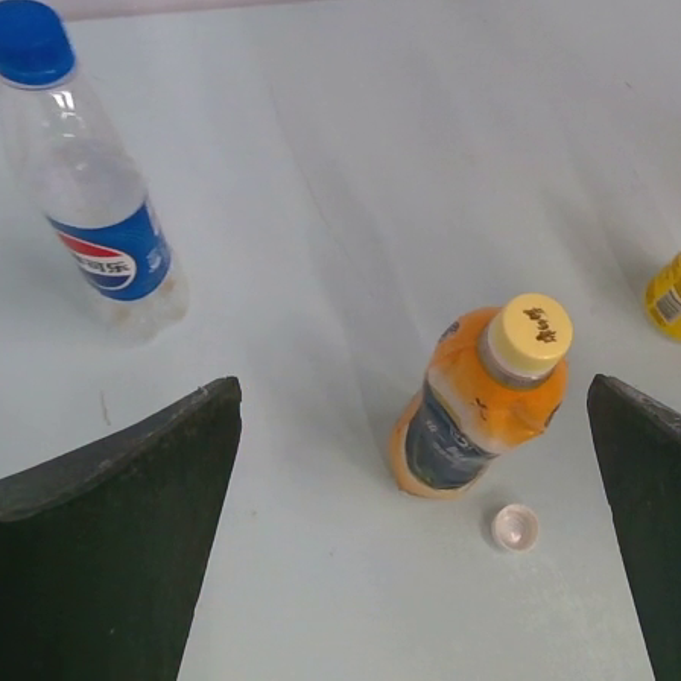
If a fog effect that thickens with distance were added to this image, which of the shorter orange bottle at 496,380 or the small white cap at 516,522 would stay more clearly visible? the shorter orange bottle
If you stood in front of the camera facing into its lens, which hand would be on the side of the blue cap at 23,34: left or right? right
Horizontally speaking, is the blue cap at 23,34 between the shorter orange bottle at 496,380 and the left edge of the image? yes
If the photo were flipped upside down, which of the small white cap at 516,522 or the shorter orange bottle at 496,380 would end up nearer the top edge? the small white cap
